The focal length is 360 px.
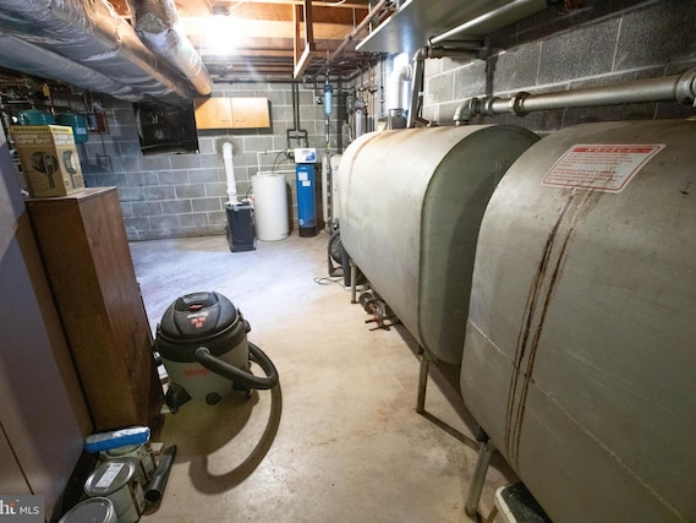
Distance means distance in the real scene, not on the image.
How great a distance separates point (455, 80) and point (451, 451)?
82.6 inches

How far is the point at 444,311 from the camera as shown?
1459 millimetres

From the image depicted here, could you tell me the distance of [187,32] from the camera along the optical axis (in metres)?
2.89

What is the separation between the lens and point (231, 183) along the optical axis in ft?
15.8

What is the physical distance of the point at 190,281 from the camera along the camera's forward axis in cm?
361

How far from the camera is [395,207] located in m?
1.59

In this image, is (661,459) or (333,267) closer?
(661,459)

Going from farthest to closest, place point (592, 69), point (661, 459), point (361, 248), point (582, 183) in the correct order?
point (361, 248), point (592, 69), point (582, 183), point (661, 459)

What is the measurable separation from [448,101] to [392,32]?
616 mm

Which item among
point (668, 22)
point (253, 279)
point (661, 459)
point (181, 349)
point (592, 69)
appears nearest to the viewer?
point (661, 459)

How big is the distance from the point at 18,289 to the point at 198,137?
4.26 m

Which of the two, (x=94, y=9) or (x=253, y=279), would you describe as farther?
(x=253, y=279)

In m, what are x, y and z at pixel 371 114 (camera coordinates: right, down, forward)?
(0.27, -1.69, 4.17)

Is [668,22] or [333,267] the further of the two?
[333,267]

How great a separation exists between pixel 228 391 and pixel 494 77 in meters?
2.19

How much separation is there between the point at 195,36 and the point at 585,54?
10.1 feet

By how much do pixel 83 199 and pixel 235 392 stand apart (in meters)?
1.22

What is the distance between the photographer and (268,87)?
193 inches

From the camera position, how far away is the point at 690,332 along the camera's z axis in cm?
54

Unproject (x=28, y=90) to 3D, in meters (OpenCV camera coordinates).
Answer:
(-3.41, -1.83, 3.89)

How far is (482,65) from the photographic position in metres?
1.99

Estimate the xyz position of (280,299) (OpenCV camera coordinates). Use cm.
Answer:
(-59, 33, 316)

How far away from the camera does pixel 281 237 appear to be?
5.04 m
